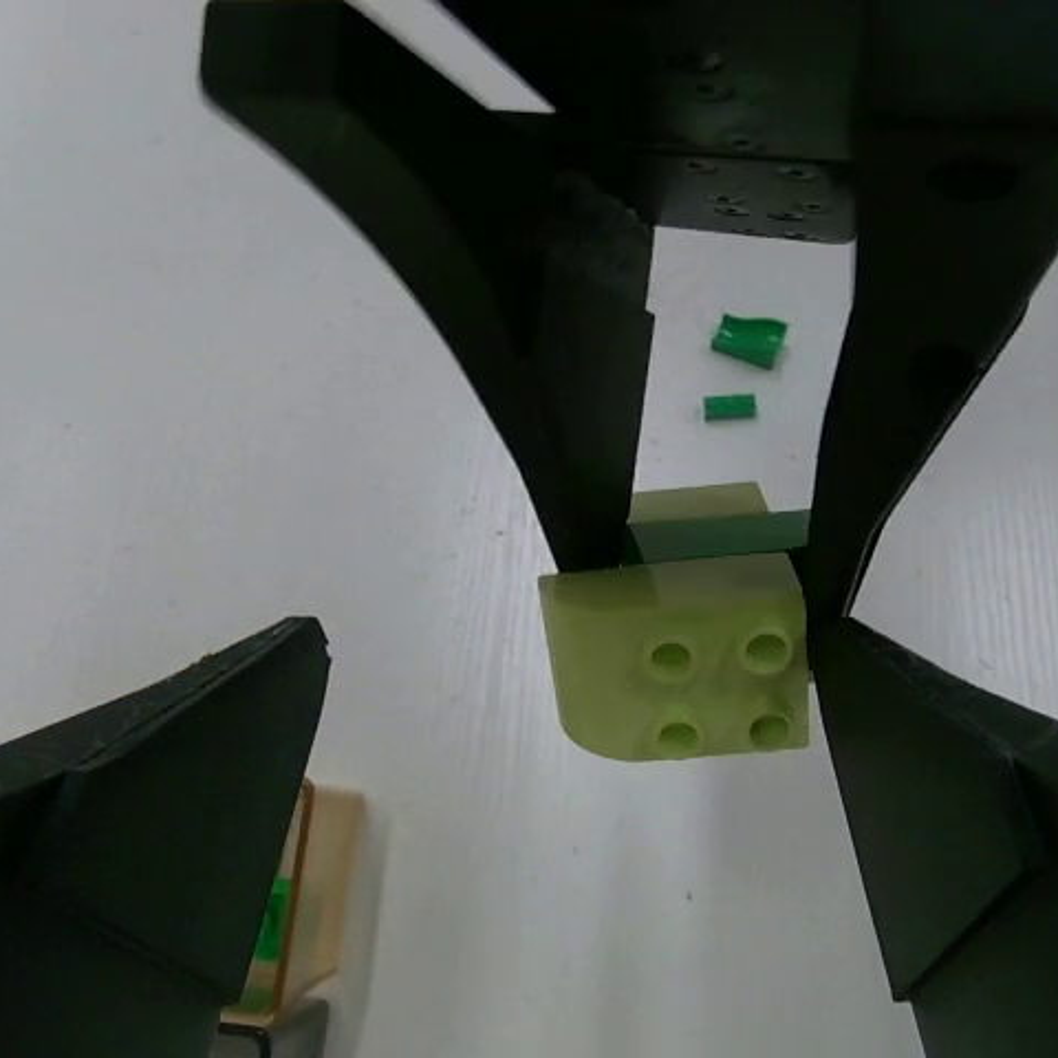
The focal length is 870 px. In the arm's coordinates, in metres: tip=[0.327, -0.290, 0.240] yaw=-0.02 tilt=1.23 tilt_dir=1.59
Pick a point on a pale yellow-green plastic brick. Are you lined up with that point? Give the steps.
Pale yellow-green plastic brick: pixel (675, 655)
Where the gripper would land if lowered straight down: (568, 643)
Error right in the image: about 0.019 m
Error up in the image: about -0.003 m
Image right, in the arm's axes = (cos(yaw), sin(yaw)) = (cos(-0.02), sin(-0.02)) = (1.000, -0.020)
Image up, in the arm's axes = (-sin(yaw), cos(yaw)) = (0.020, 1.000)
Move = error right * image right + error up * image up = 0.019 * (1.000, -0.020) + (-0.003) * (0.020, 1.000) = (0.019, -0.003) m
Target = tip + move = (0.327, -0.290) + (0.019, -0.003) = (0.346, -0.293) m
Length of the move = sqrt(0.019^2 + (-0.003)^2) = 0.019 m
Lined up (within 0.02 m)? 0.019 < 0.02, so yes
